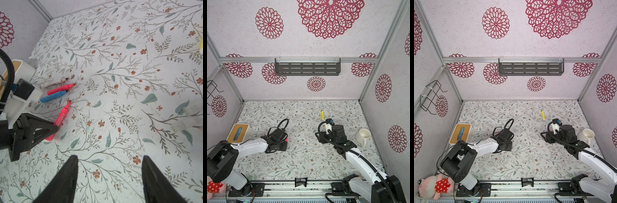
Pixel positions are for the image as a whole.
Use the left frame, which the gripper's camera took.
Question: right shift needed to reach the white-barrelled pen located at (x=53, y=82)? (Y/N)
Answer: N

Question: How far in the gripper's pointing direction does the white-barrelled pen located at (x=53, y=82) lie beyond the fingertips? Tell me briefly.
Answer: Approximately 32.2 cm.

